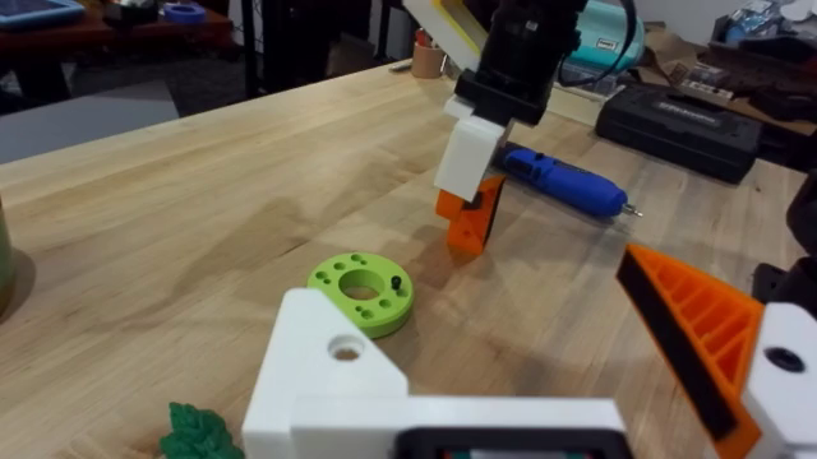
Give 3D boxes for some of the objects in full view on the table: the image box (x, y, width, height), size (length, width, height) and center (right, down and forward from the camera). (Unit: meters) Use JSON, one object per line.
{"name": "green round disc", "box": [306, 252, 108, 86], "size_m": [0.085, 0.063, 0.027], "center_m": [-0.034, 0.053, 0.385]}

